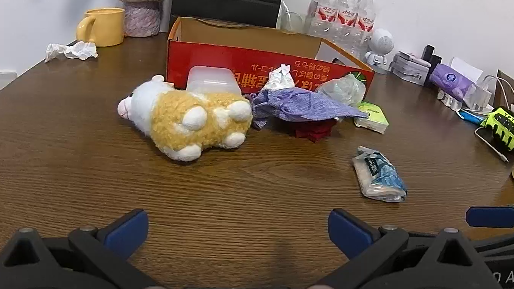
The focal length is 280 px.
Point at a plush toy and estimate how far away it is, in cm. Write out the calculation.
Position in the image: (184, 122)
Edge pixels: (173, 159), (189, 92)
Size in pixels = √((189 − 173)² + (159 − 92)²) = 69 px
Actual size ≈ 6.1 cm
Distance from the camera = focal length × actual size ÷ size in pixels = 280 × 6.1 ÷ 69 = 24.8 cm
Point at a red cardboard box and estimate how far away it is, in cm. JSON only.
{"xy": [249, 50], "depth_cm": 38.2}
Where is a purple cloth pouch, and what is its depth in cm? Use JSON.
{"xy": [445, 78], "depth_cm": 65.0}
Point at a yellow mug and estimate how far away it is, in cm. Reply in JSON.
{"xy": [102, 26], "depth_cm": 52.2}
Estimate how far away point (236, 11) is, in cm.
62.7
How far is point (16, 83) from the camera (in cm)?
35.6
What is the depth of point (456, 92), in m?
0.61
